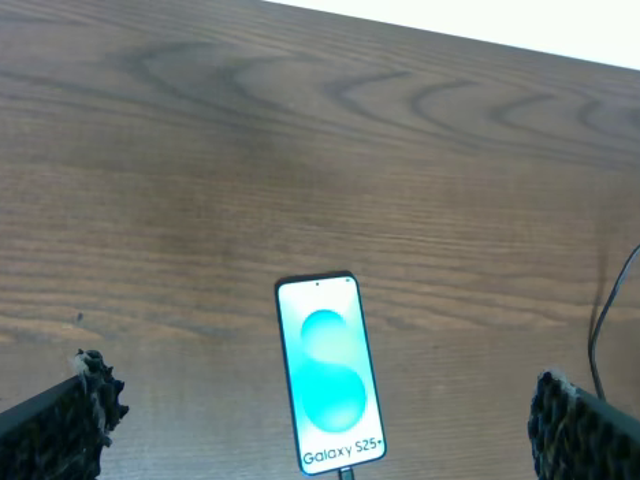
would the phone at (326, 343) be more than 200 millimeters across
No.
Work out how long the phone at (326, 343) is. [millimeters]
Around 158 millimeters long.
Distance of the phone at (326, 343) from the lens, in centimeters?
It's 38.0 centimeters away.
